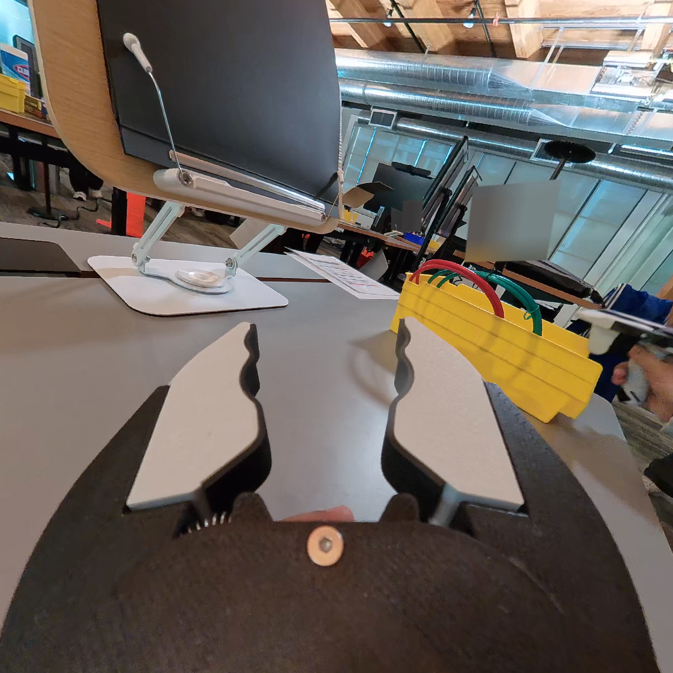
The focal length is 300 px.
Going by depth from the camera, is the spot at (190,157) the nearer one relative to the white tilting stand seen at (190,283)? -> Yep
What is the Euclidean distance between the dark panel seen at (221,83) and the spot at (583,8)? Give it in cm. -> They're about 515.5 cm apart.
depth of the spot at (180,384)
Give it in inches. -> It's roughly 3.5 in from the lens.
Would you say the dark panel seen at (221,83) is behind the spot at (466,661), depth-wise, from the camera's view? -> Yep
